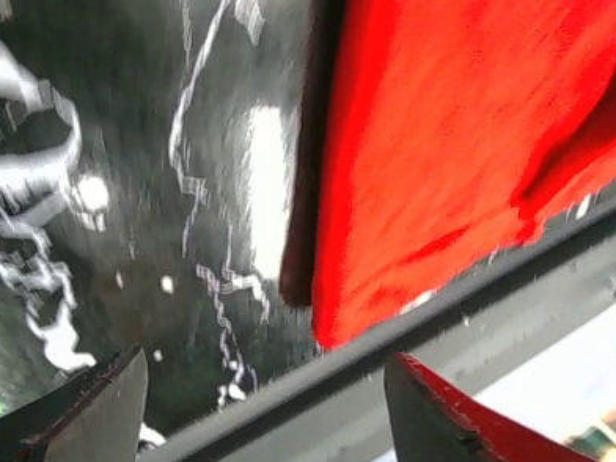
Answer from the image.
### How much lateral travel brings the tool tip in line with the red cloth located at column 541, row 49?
right: 0.077 m

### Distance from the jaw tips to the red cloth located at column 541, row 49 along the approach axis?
0.079 m

